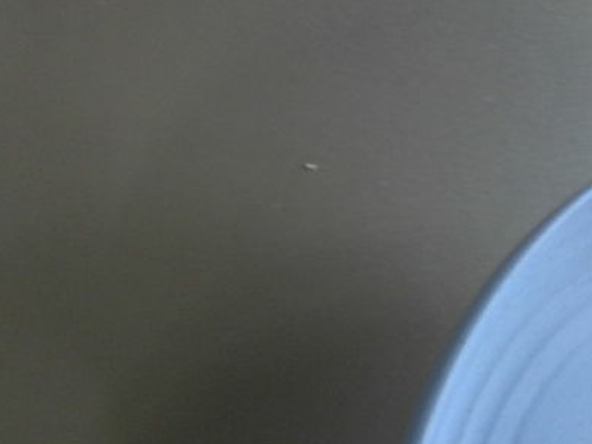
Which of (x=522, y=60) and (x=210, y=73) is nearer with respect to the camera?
(x=210, y=73)

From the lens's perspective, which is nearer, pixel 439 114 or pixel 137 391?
pixel 137 391

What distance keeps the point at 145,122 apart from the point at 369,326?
0.097 meters

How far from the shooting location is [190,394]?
215mm

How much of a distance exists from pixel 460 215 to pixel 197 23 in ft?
0.356

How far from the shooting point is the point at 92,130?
0.679ft

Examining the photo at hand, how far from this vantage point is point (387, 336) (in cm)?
23.7

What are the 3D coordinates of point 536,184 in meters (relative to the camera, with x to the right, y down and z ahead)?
(0.088, -0.014, 0.256)

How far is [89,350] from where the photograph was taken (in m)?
0.206

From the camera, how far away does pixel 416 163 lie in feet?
0.791

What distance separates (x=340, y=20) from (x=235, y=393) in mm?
124

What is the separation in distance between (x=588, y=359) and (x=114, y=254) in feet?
0.441

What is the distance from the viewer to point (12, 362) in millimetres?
199

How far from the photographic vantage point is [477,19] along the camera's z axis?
248 mm

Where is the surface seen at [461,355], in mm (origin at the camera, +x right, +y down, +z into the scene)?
(34, 27, 143)

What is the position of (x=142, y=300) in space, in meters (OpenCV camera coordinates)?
(-0.046, 0.023, 0.211)

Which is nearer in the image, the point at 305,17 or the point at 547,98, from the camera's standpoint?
the point at 305,17

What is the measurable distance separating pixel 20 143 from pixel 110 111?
1.03 inches

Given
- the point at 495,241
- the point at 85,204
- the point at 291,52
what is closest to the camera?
the point at 85,204

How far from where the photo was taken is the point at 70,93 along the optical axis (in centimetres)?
20.5

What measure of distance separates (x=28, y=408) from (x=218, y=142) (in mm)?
95

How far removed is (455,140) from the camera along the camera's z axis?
24.6cm

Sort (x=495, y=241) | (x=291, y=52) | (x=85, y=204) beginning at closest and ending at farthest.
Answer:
(x=85, y=204)
(x=291, y=52)
(x=495, y=241)
